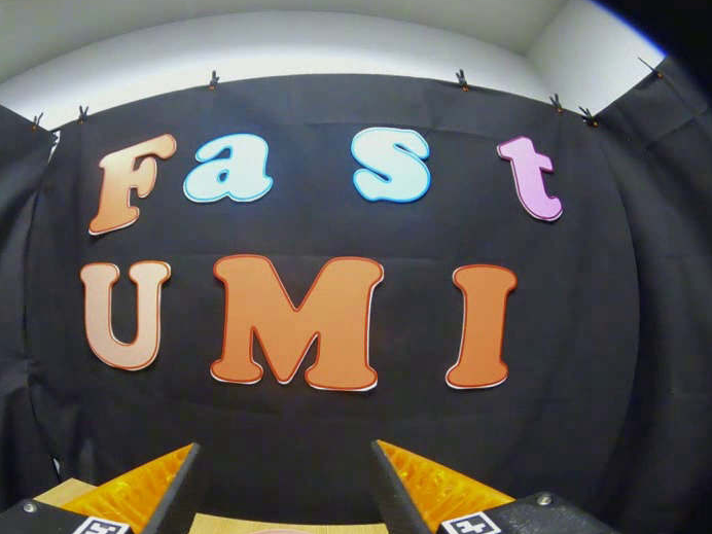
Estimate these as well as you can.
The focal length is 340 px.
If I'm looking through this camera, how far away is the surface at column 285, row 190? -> 732 mm
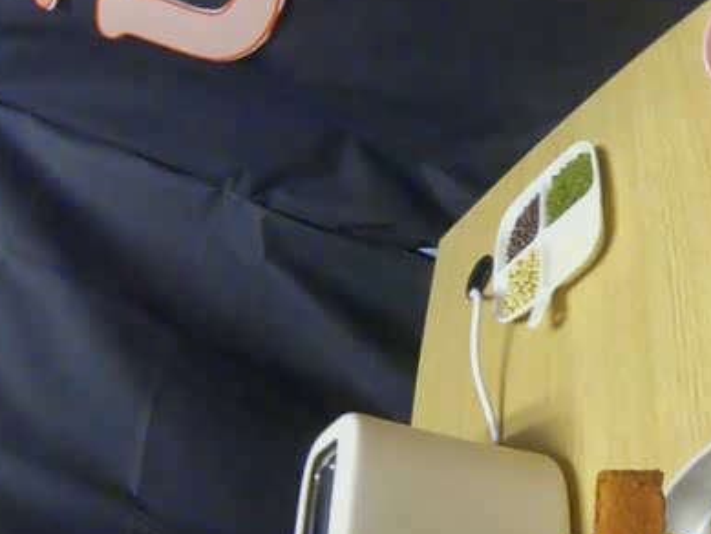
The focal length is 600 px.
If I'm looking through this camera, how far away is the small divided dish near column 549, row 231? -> 500 mm
